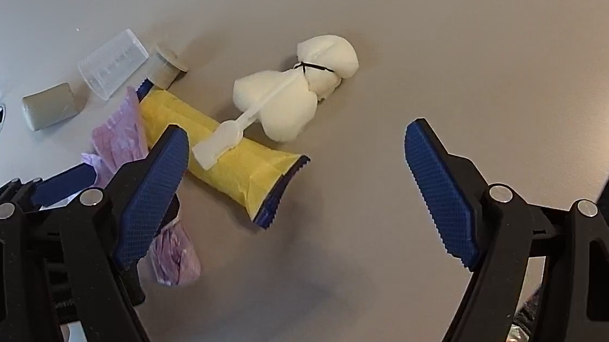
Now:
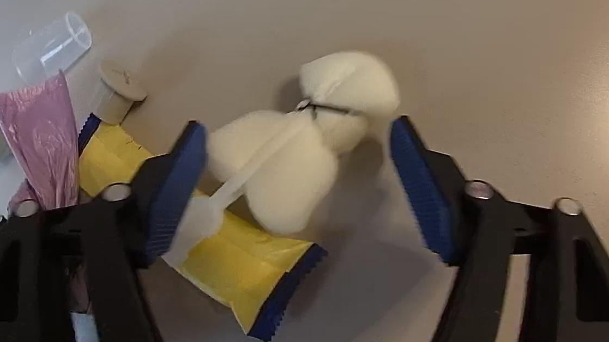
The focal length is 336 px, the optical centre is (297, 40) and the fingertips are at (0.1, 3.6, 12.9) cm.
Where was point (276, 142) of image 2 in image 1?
[280, 85]
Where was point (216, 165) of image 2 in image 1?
[239, 100]
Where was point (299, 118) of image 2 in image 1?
[294, 72]
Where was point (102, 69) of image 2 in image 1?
[157, 46]
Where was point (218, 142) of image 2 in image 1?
[242, 86]
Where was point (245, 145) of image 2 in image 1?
[260, 86]
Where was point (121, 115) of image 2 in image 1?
[168, 82]
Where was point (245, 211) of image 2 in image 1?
[259, 128]
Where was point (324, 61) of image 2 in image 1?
[312, 40]
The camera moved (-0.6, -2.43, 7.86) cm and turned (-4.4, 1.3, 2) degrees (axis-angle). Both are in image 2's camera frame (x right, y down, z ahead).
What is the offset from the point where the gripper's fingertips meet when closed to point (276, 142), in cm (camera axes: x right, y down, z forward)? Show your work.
Match in image 1: (280, 85)
Lens distortion: small
Corrected for the turn = (280, 85) rotated by (4.4, -1.3, -2) degrees = (274, 60)
Parallax in y = 60 - 142 = -82 px
Pixels from centre = 60 - 40 = 20 px
Depth = (focal length · move down - pixels from centre · move ahead) / parallax = (336 · (-2.43) - 20 · 7.86) / (-82) = (-816.48 - 157.2) / (-82) = -973.68 / (-82) = 11.9 cm
Right of the camera = (x - centre x) · depth / focal length = (276 - 297) · 11.9 / 336 = -0.7 cm
Down from the camera = (y - centre y) · depth / focal length = (142 - 40) · 11.9 / 336 = 3.6 cm
From the fingertips = (right, down, depth) - fingertips = (-0.7, 3.6, 11.9) - (0.1, 3.6, 12.9) = (-0.8, 0.0, -1.0) cm
Between the fingers? yes
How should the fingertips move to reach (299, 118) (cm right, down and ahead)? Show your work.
Match in image 1: (294, 72)
Lens distortion: small
Corrected for the turn = (294, 72) rotated by (4.4, -1.3, -2) degrees = (287, 46)
Parallax in y = 46 - 118 = -72 px
Pixels from centre = 46 - 40 = 6 px
Depth = (focal length · move down - pixels from centre · move ahead) / parallax = (336 · (-2.43) - 6 · 7.86) / (-72) = (-816.48 - 47.16) / (-72) = -863.64 / (-72) = 12.0 cm
Right of the camera = (x - centre x) · depth / focal length = (299 - 297) · 12.0 / 336 = 0.1 cm
Down from the camera = (y - centre y) · depth / focal length = (118 - 40) · 12.0 / 336 = 2.8 cm
From the fingertips = (right, down, depth) - fingertips = (0.1, 2.8, 12.0) - (0.1, 3.6, 12.9) = (0.0, -0.8, -0.9) cm
Between the fingers? maybe
